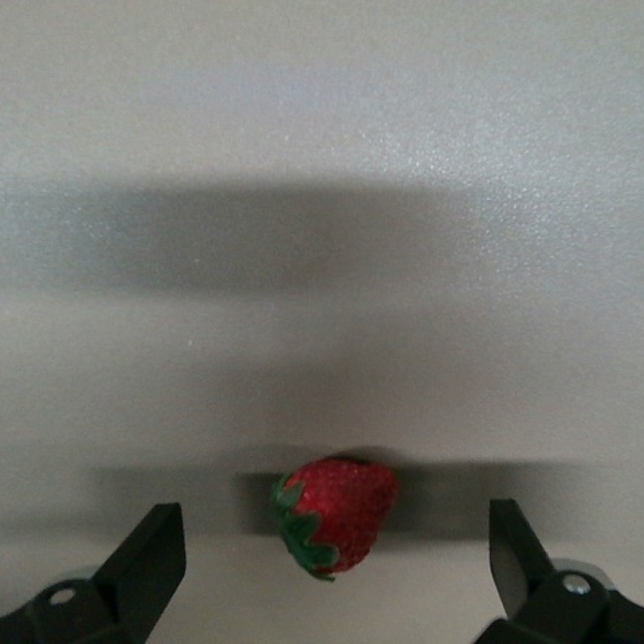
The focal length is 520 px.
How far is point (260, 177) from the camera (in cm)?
14.2
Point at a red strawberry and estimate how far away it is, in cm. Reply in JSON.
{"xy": [332, 506], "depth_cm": 14.1}
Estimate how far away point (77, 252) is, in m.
0.147
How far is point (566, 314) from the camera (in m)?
0.147
